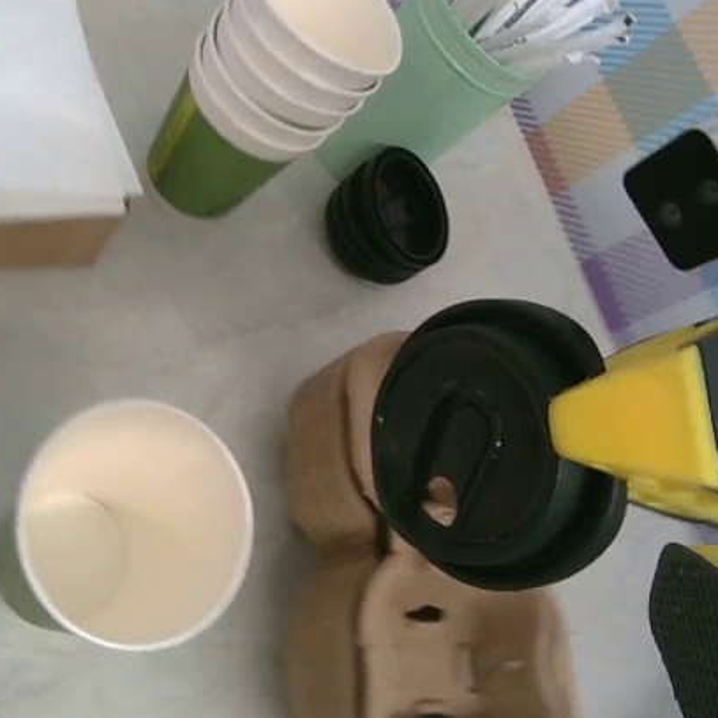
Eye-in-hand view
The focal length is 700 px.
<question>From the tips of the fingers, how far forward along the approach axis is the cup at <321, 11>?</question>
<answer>31.7 cm.</answer>
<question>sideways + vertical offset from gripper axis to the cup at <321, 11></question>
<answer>0.8 cm to the right / 6.0 cm up.</answer>
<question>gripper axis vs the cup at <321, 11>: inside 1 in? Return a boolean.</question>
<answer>False</answer>
